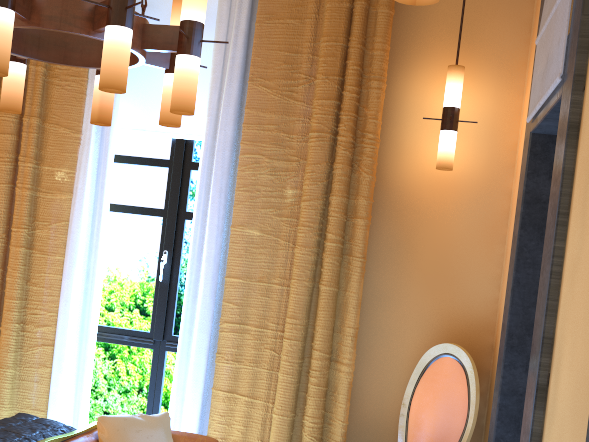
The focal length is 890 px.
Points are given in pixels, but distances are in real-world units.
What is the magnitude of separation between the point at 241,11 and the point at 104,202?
4.30ft

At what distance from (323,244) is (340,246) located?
11cm

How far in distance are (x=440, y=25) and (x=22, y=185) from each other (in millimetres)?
2475

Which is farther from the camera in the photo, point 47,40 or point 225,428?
point 225,428

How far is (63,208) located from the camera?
4974 mm

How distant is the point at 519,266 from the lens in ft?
13.1

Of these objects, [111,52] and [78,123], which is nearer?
[111,52]

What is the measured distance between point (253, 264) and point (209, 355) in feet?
1.86

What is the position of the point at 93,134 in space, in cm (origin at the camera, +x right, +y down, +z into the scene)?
(-114, -49, 499)

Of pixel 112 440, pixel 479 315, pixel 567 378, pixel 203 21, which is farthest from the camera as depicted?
pixel 479 315

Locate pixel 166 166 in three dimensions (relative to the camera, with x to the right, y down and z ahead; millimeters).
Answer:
(-772, -329, 5325)

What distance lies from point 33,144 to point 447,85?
2.29m

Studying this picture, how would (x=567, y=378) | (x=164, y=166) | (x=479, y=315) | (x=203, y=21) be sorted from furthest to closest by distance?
1. (x=164, y=166)
2. (x=479, y=315)
3. (x=203, y=21)
4. (x=567, y=378)

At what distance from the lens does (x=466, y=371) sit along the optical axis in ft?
14.9

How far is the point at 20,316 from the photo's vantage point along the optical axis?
4963mm

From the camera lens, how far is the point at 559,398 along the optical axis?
2692mm

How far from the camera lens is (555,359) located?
112 inches

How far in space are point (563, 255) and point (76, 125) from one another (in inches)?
119

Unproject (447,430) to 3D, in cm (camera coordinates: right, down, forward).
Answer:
(77, 105, 448)

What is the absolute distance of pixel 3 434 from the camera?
363 centimetres

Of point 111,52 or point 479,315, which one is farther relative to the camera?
point 479,315

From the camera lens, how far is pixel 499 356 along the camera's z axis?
162 inches

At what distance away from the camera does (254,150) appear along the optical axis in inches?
191
